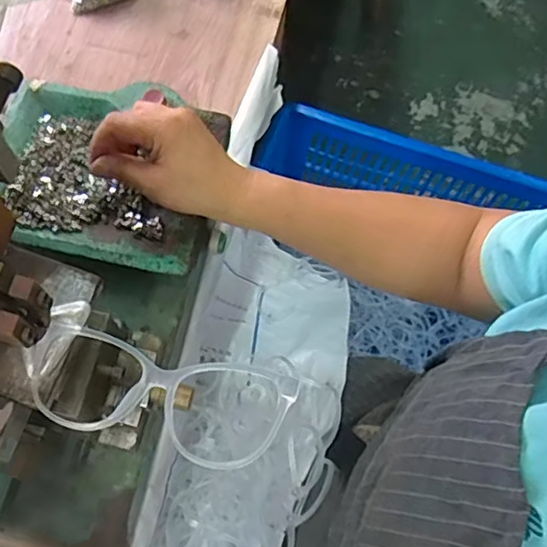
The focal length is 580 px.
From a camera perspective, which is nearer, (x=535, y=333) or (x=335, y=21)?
(x=535, y=333)

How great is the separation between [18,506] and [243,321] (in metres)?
0.410

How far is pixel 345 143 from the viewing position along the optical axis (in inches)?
40.18

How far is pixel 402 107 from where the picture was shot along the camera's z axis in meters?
1.530

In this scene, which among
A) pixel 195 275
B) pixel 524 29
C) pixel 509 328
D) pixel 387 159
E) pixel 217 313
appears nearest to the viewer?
pixel 509 328

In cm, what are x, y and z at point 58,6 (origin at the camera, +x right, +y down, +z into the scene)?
(-23.2, -28.9, 60.5)

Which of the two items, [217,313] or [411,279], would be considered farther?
[217,313]

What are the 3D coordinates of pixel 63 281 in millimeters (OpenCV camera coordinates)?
(-116, 5, 307)

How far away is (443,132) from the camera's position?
4.937 feet

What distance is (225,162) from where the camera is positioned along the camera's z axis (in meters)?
0.417

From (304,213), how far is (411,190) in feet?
2.252

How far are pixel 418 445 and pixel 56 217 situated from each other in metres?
0.310

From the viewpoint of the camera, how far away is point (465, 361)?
13.45 inches

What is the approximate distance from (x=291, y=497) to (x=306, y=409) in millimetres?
103

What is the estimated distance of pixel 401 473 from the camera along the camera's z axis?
31.6 cm

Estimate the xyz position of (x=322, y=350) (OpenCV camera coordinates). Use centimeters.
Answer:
(5.4, 8.8, 67.2)

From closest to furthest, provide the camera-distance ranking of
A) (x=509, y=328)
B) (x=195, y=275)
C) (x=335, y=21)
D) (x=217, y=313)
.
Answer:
(x=509, y=328) < (x=195, y=275) < (x=217, y=313) < (x=335, y=21)

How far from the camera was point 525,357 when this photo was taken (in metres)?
0.298

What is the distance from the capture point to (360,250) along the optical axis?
44.0 centimetres

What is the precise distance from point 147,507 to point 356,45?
4.539ft

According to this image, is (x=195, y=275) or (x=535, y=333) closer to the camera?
(x=535, y=333)

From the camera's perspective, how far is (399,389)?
600 millimetres
